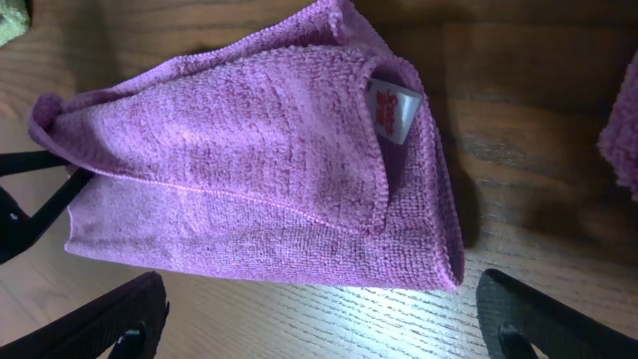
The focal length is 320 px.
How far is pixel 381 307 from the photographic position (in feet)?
0.467

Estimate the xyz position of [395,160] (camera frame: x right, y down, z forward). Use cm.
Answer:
(2.7, -0.6, 11.2)

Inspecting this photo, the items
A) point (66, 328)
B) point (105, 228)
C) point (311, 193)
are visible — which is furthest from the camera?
point (105, 228)

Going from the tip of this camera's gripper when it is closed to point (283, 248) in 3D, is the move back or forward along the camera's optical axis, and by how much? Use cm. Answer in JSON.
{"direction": "forward", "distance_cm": 5.0}

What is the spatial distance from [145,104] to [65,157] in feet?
0.283

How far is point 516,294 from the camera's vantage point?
0.248 feet

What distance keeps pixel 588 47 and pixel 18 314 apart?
63.7 cm

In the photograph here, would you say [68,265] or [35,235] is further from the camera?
[68,265]

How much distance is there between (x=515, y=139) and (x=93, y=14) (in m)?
0.270

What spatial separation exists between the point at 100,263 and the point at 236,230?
0.194 meters

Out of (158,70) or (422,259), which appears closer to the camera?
(422,259)

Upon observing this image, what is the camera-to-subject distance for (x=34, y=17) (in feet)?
0.886

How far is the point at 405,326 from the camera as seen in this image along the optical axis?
13.7 centimetres

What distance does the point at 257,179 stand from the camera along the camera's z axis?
14.5 cm

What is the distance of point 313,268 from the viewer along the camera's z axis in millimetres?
135

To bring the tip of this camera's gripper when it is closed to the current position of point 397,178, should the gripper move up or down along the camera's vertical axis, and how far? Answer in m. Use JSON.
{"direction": "up", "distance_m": 0.035}

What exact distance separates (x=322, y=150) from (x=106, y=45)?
0.195m

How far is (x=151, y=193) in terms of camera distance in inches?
8.03

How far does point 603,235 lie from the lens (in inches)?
3.84

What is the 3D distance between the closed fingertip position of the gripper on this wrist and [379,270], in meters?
0.032

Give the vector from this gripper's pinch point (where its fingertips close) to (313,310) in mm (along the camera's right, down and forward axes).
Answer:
(-1, 32, 68)

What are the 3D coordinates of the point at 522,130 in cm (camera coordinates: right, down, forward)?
(6.7, -1.6, 10.4)

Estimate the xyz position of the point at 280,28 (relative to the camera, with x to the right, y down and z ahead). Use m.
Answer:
(-0.015, -0.062, 0.133)

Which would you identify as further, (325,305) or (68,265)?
(68,265)

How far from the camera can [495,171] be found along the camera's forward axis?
4.33 inches

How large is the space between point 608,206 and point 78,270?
389 millimetres

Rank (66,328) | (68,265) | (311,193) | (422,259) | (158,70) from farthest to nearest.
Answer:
(68,265) → (158,70) → (311,193) → (422,259) → (66,328)
